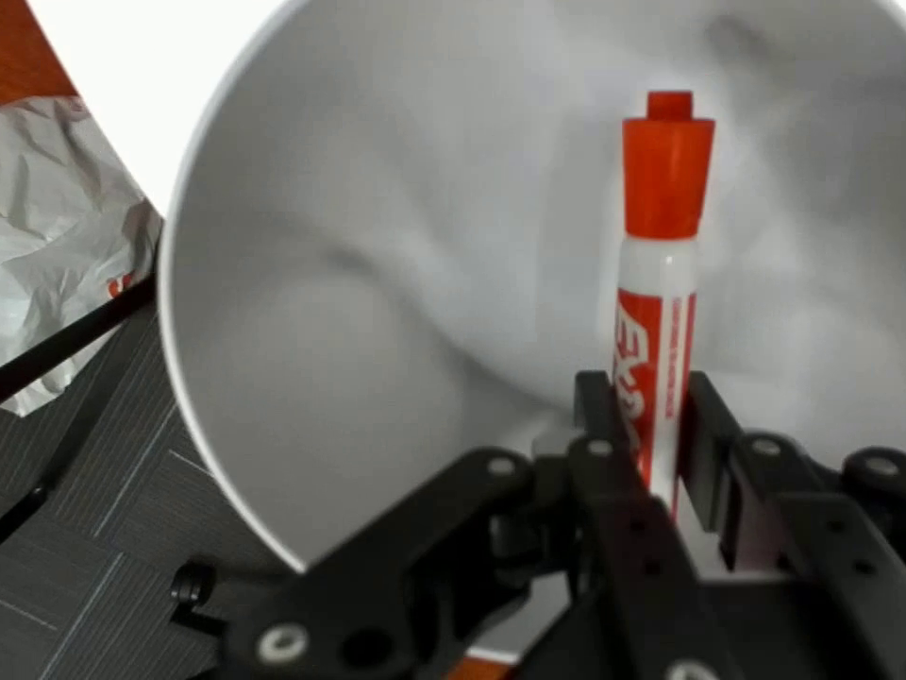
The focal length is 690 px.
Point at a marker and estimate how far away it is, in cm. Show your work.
Location: (656, 275)
Endpoints: (616, 299), (694, 307)
Span in pixels = √((694 − 616)² + (307 − 299)²) = 78 px
True span ≈ 1.6 cm
Distance from the camera = focal length × true span / span in pixels = 690 × 1.6 / 78 = 14.2 cm
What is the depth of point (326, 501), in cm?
16.4
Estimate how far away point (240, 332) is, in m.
0.151
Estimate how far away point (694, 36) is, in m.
0.158
